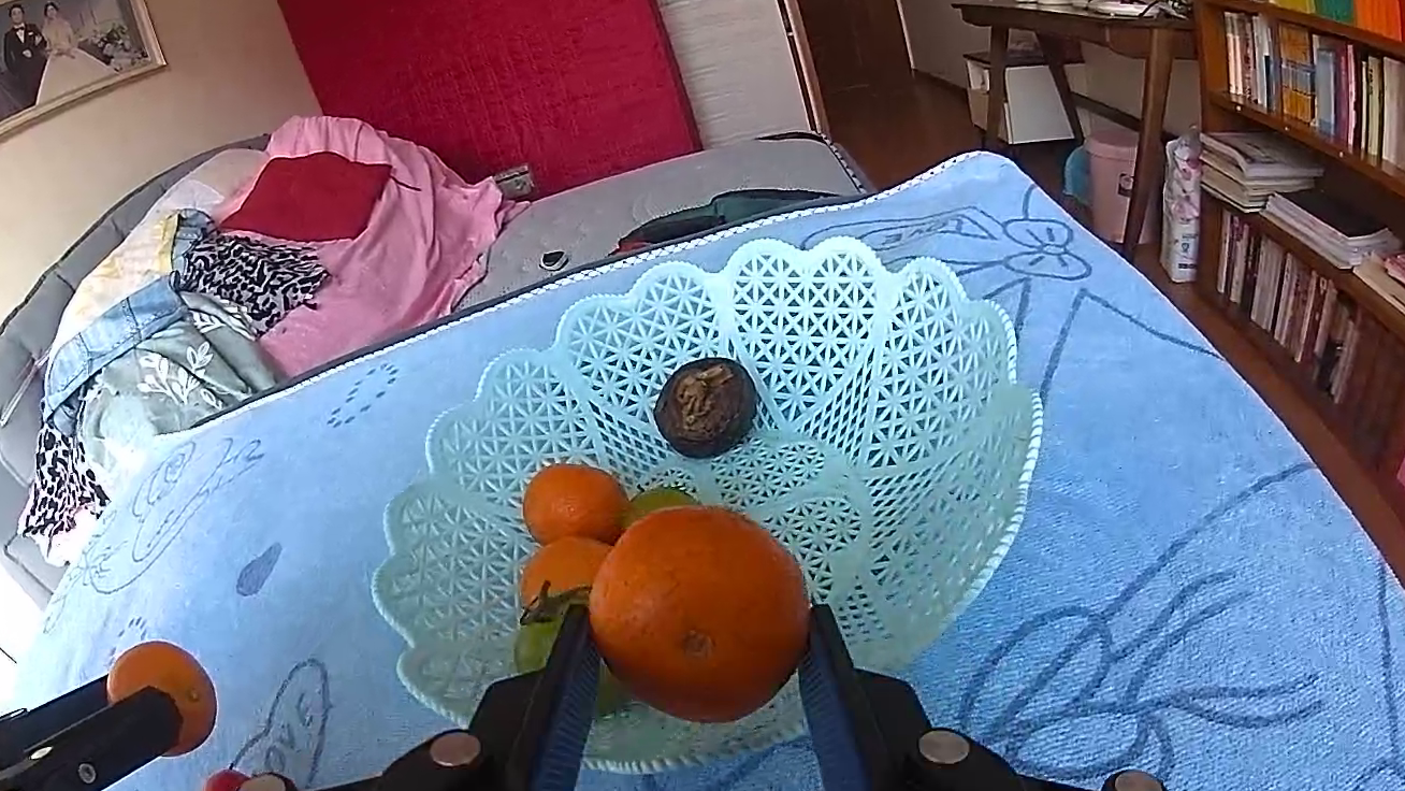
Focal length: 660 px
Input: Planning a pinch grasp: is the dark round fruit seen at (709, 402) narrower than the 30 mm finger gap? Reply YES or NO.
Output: NO
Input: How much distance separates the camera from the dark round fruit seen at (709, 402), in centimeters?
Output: Around 25.3 cm
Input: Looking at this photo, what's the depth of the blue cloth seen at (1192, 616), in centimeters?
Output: Around 15.3 cm
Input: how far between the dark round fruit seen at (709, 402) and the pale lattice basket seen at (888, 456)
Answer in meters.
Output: Around 0.071 m
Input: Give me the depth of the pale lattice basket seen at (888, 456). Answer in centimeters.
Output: Around 22.7 cm
